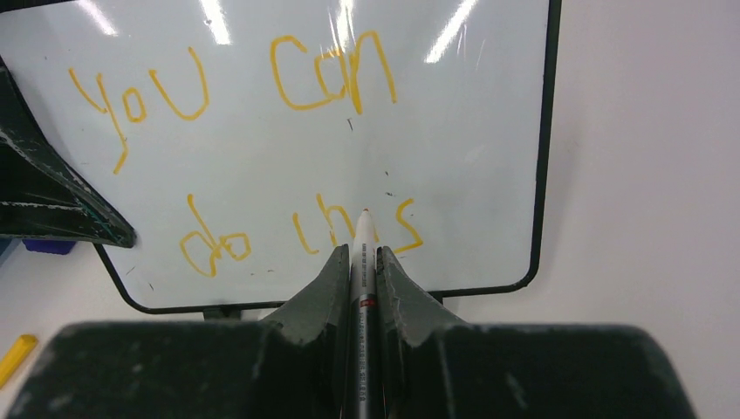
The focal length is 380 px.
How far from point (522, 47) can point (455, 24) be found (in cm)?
3.9

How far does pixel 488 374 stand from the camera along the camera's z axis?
0.03 m

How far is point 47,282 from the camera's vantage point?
1.092 ft

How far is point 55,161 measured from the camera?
236 mm

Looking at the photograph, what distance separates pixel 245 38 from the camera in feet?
0.68

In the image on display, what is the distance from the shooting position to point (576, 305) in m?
0.29

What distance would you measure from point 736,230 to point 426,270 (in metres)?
0.26

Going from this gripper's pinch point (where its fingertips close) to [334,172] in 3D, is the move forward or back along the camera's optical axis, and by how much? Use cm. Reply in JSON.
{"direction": "forward", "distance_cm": 9.1}

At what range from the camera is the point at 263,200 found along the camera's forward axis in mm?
252

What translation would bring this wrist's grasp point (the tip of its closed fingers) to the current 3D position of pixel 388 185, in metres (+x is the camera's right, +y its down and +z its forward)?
(0.015, -0.033, 0.093)

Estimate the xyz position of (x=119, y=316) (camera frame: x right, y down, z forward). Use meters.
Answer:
(-0.208, 0.089, 0.314)

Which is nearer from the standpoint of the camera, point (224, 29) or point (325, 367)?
point (325, 367)

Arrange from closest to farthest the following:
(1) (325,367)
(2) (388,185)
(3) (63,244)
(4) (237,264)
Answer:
(1) (325,367)
(2) (388,185)
(4) (237,264)
(3) (63,244)

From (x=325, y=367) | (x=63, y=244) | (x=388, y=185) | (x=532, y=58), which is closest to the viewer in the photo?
(x=325, y=367)

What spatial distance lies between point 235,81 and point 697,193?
0.38 metres

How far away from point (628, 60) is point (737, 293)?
0.25 m

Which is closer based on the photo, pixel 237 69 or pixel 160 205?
pixel 237 69

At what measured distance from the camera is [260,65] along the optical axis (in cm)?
21.4

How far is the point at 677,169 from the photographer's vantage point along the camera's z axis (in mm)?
331

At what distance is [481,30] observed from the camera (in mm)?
201

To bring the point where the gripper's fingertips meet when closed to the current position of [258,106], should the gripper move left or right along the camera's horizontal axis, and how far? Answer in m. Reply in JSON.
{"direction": "left", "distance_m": 0.064}

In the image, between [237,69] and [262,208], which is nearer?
[237,69]

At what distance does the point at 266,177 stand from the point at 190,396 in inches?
8.78

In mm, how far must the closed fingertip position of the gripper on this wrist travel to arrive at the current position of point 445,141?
109

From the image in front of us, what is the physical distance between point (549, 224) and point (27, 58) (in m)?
0.38

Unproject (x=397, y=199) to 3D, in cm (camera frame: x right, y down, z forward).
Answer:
(1.9, -0.7, 24.7)

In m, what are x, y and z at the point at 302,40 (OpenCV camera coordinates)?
(-0.036, -0.094, 0.207)
